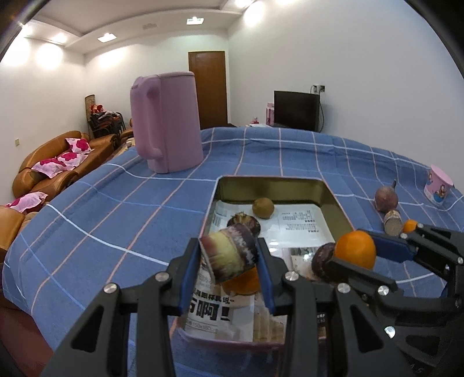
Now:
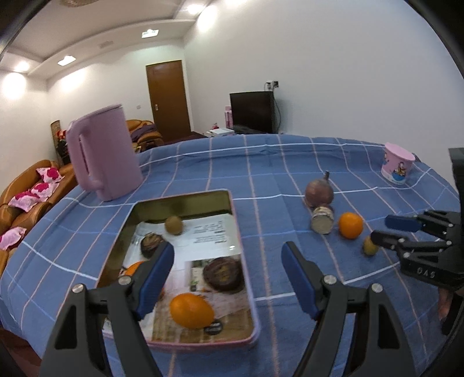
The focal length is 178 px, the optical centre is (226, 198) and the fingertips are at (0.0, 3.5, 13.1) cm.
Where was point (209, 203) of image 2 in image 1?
[297, 191]
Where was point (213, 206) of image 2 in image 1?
[300, 194]
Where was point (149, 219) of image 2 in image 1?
[226, 199]
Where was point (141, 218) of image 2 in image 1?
[220, 196]
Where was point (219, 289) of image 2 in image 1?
[325, 279]
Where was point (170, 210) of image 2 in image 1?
[252, 192]
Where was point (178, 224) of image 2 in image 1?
[271, 208]
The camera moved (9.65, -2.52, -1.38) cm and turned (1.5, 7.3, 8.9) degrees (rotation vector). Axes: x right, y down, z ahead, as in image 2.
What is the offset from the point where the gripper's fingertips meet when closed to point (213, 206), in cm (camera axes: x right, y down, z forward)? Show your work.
Match in image 1: (300, 194)
Lens distortion: too large to triangulate
Depth by eye ≈ 26.6 cm
Right of the camera ≈ -2.1 cm
Down from the camera ≈ 1.2 cm
From the fingertips = (right, down, depth) - fingertips = (-2.1, 1.2, 26.6) - (0.0, 3.5, 13.1) = (-2.1, -2.3, 13.5) cm
Between the fingers? no
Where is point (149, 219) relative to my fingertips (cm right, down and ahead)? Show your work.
Match in image 1: (226, 199)
Lens distortion: too large to triangulate
Depth by eye ≈ 26.9 cm
Right of the camera ≈ -12.6 cm
Down from the camera ≈ 3.5 cm
From the fingertips = (right, down, depth) - fingertips = (-12.6, 3.5, 26.9) - (0.0, 3.5, 13.1) = (-12.6, 0.0, 13.8) cm
Between the fingers? no
